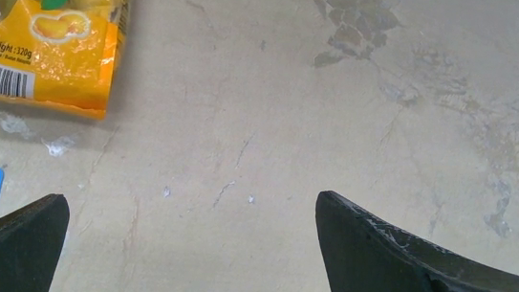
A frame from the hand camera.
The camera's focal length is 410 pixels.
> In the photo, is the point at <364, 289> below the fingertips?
yes
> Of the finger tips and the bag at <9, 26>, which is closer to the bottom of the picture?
the finger tips
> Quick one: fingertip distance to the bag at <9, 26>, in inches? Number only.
6.9
